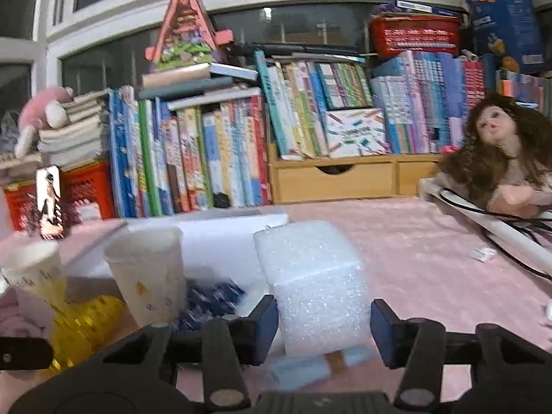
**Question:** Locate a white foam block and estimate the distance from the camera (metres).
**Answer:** 316,283, 0.129 m

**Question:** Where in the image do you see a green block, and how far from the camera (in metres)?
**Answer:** I can't spot any green block.

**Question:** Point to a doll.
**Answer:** 511,160

